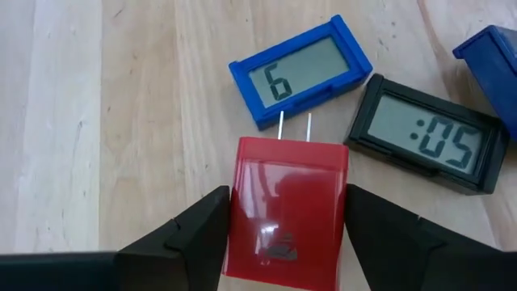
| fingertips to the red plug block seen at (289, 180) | 0.013 meters |
